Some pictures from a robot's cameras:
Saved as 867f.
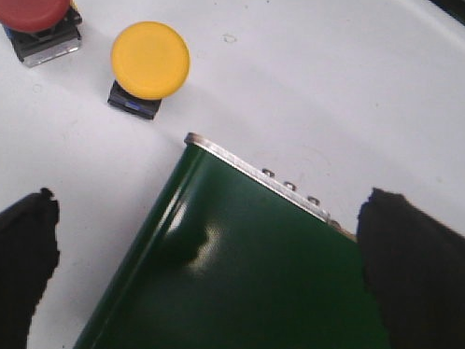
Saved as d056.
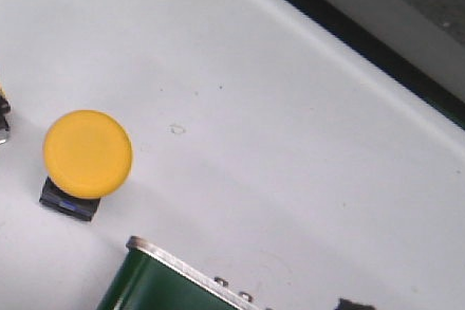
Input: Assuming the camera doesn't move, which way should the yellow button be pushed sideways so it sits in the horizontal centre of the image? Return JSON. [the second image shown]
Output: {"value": "right"}
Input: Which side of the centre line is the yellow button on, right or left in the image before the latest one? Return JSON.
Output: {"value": "left"}
